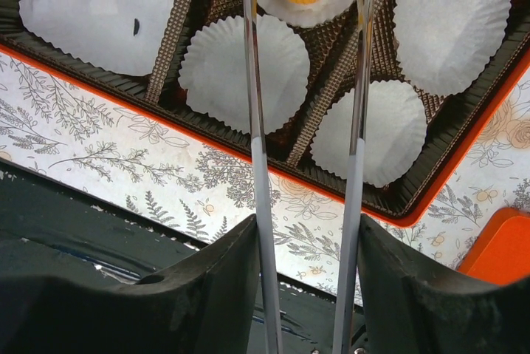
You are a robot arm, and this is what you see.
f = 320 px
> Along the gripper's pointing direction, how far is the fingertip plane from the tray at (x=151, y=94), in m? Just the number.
0.096
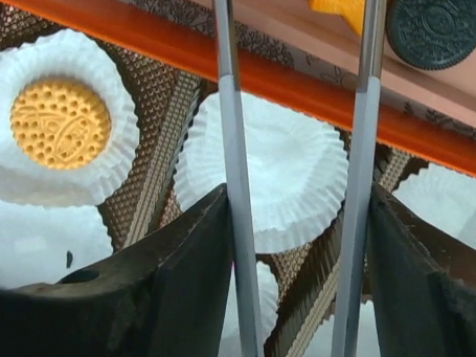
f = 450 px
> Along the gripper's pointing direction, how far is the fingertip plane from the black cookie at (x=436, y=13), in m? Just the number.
0.091
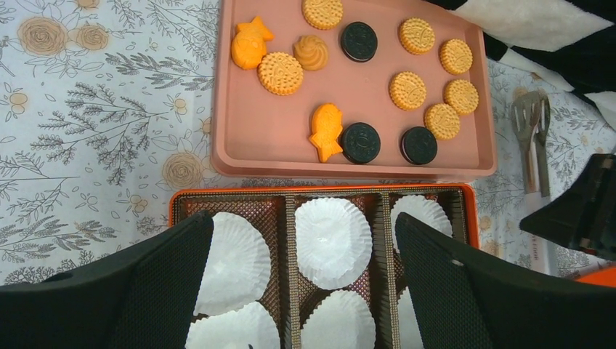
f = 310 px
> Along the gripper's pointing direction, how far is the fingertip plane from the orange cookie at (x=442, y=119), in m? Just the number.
0.224
